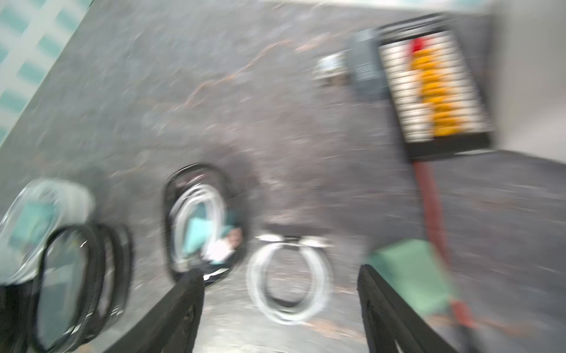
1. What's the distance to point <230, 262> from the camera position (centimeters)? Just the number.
16.8
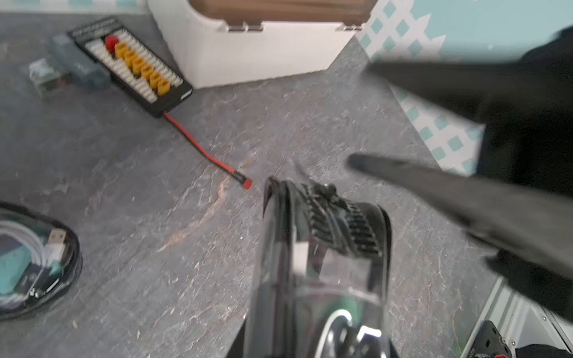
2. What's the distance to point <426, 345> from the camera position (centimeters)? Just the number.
41.5
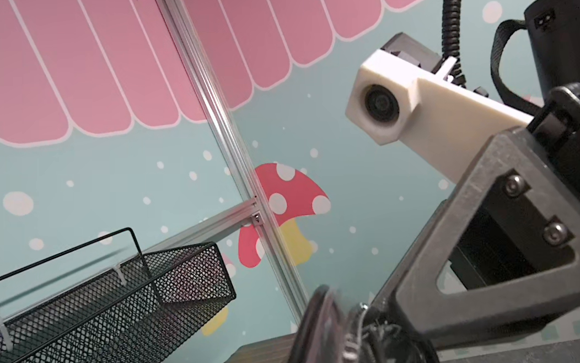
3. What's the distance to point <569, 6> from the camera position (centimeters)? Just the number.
16.0
